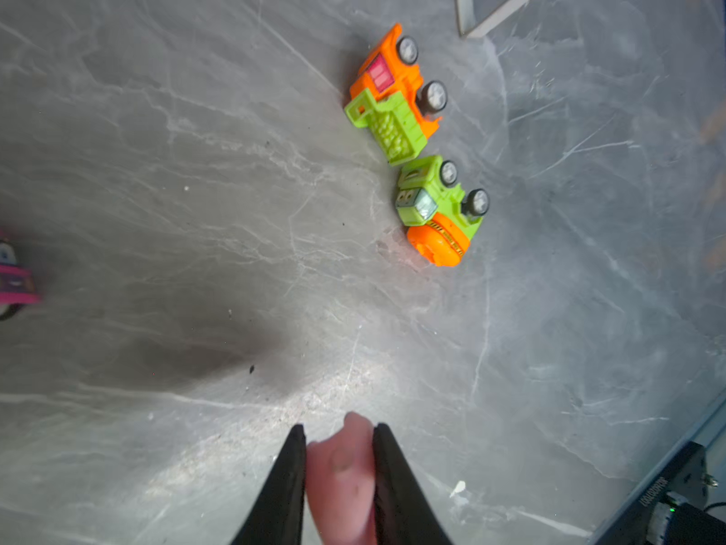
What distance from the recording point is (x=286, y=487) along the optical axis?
68 millimetres

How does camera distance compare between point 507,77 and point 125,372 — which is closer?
point 125,372

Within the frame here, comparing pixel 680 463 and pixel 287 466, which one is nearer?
pixel 287 466

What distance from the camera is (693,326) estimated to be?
0.36 meters

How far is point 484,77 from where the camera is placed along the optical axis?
0.20 metres

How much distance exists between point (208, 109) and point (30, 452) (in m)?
0.14

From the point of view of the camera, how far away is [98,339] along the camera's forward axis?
110mm

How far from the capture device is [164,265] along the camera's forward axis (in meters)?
0.12

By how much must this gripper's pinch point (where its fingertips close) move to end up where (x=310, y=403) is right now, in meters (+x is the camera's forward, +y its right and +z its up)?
(0.058, -0.019, -0.012)

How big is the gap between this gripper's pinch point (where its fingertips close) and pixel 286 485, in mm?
28

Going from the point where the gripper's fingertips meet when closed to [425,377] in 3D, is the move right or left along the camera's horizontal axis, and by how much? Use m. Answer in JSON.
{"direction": "right", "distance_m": 0.044}

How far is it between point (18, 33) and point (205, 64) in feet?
0.20

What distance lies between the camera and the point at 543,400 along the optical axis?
0.24 meters

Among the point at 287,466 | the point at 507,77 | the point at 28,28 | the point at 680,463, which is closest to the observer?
the point at 287,466

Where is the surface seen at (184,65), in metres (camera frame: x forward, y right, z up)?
(0.119, -0.074, 0.080)

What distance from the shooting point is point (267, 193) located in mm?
137

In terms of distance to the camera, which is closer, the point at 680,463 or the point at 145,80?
the point at 145,80

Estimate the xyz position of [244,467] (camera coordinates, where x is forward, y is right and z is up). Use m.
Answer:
(0.139, -0.055, -0.084)

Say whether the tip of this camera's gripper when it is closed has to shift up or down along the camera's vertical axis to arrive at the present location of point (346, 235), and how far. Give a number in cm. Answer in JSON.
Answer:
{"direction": "up", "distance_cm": 6.7}

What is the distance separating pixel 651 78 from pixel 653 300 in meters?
0.19

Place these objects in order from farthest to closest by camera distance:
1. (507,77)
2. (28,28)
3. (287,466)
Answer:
(507,77)
(28,28)
(287,466)

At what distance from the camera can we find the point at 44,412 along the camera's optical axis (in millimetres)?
104

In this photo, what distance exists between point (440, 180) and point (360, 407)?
0.12 metres

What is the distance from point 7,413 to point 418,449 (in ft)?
0.62

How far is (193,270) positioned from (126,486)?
0.09 meters

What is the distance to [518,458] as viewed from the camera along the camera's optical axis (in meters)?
0.23

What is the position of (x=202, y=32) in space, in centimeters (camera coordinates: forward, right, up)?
(12.2, -6.8, 9.4)
